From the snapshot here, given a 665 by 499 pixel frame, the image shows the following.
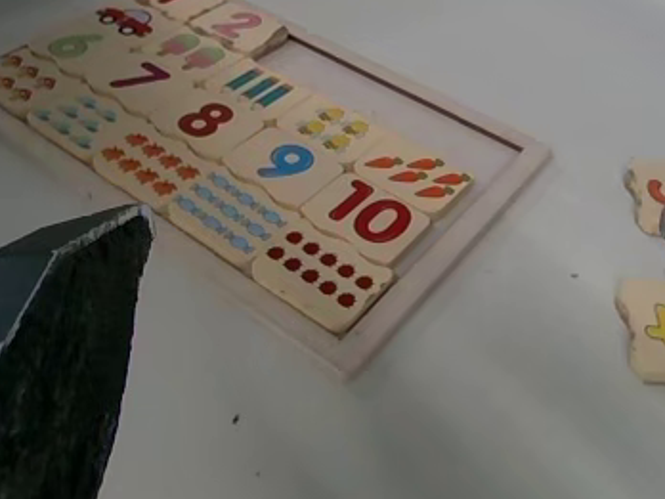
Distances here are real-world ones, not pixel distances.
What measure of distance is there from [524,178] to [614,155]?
0.133ft

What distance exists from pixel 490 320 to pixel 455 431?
39 millimetres

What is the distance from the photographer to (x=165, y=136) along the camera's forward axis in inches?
10.26

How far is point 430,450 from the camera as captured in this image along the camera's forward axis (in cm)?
18.9

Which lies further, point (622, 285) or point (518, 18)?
point (518, 18)

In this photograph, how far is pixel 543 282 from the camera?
230mm

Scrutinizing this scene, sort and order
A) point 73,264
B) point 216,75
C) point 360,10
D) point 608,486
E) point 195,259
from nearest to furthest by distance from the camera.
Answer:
1. point 73,264
2. point 608,486
3. point 195,259
4. point 216,75
5. point 360,10

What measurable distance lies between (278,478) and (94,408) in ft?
0.346

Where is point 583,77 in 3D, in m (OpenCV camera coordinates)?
(0.107, -0.073, 0.310)

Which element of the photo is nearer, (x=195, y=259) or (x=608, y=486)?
(x=608, y=486)

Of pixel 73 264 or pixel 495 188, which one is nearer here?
pixel 73 264

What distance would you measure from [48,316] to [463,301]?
0.164m

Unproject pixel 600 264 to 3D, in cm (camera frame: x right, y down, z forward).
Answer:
(8.5, 0.5, 23.7)

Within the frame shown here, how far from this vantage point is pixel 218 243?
0.746 ft

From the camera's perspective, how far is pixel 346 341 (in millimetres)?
209

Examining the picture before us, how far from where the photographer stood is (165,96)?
275 mm

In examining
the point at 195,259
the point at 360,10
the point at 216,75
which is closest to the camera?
the point at 195,259

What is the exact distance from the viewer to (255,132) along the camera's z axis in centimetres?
26.5

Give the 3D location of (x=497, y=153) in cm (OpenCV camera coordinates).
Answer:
(6.0, -3.5, 27.0)

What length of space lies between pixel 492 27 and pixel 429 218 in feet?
0.439

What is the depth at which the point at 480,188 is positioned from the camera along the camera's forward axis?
256 mm

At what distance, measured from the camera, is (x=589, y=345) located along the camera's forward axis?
21.5cm

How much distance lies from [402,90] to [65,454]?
0.785ft
